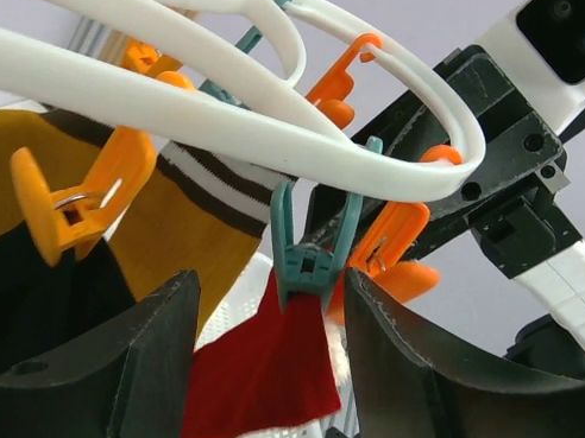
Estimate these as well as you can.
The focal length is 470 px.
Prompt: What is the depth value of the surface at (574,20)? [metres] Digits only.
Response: 0.190

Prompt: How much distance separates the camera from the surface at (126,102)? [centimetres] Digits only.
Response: 9.2

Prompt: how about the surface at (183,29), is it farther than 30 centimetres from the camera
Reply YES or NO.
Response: NO.

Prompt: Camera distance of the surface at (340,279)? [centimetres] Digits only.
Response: 15.3

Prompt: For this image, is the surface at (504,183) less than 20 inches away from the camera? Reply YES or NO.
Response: YES.

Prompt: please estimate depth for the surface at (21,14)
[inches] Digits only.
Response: 24.8

